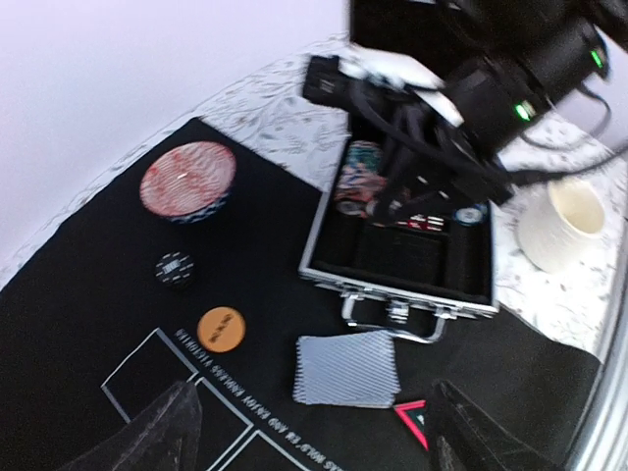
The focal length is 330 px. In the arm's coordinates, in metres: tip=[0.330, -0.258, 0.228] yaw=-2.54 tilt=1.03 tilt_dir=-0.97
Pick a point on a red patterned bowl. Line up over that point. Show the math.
Red patterned bowl: at (186, 183)
Spot straight below the gripper: (314, 417)
Offset right in the image ≈ -0.168 m
Offset up in the image ≈ 0.275 m
Image right, in the arm's axes = (cos(yaw), sin(yaw)) = (cos(-2.54), sin(-2.54)) = (-0.824, -0.566)
Image up, in the arm's axes = (-sin(yaw), cos(yaw)) = (0.566, -0.824)
Move = offset right * image right + offset up * image up = -0.168 * (-0.824, -0.566) + 0.275 * (0.566, -0.824) = (0.294, -0.132) m
Target = tip + move = (0.330, -0.258) + (0.294, -0.132) = (0.624, -0.390) m
Length of the move = sqrt(0.294^2 + (-0.132)^2) = 0.322 m
Already lined up (within 0.02 m)? 0.322 >= 0.02, so no
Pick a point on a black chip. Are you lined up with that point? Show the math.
Black chip: at (175, 267)
Spot straight below the gripper: (314, 417)
Offset right in the image ≈ -0.155 m
Offset up in the image ≈ 0.152 m
Image right, in the arm's axes = (cos(yaw), sin(yaw)) = (cos(-2.54), sin(-2.54)) = (-0.824, -0.566)
Image up, in the arm's axes = (-sin(yaw), cos(yaw)) = (0.566, -0.824)
Move = offset right * image right + offset up * image up = -0.155 * (-0.824, -0.566) + 0.152 * (0.566, -0.824) = (0.214, -0.038) m
Target = tip + move = (0.330, -0.258) + (0.214, -0.038) = (0.544, -0.296) m
Length of the move = sqrt(0.214^2 + (-0.038)^2) = 0.217 m
Lined up (within 0.02 m)? 0.217 >= 0.02, so no
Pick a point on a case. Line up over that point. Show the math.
Case: at (437, 293)
Spot straight below the gripper: (314, 417)
Offset right in the image ≈ 0.119 m
Offset up in the image ≈ 0.109 m
Image right, in the arm's axes = (cos(yaw), sin(yaw)) = (cos(-2.54), sin(-2.54)) = (-0.824, -0.566)
Image up, in the arm's axes = (-sin(yaw), cos(yaw)) = (0.566, -0.824)
Move = offset right * image right + offset up * image up = 0.119 * (-0.824, -0.566) + 0.109 * (0.566, -0.824) = (-0.036, -0.157) m
Target = tip + move = (0.330, -0.258) + (-0.036, -0.157) = (0.294, -0.415) m
Length of the move = sqrt((-0.036)^2 + (-0.157)^2) = 0.161 m
Already lined up (within 0.02 m)? 0.161 >= 0.02, so no
